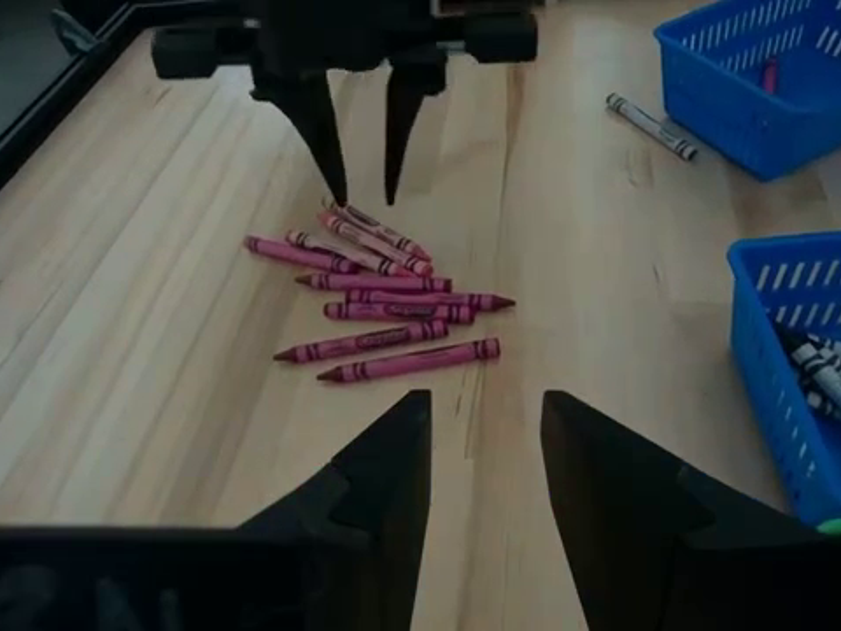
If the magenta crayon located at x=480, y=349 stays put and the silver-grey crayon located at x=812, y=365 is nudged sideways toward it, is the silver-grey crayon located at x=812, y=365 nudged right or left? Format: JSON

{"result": "left"}

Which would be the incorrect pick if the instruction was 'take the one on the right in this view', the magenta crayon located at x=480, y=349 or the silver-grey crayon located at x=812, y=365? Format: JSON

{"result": "the magenta crayon"}

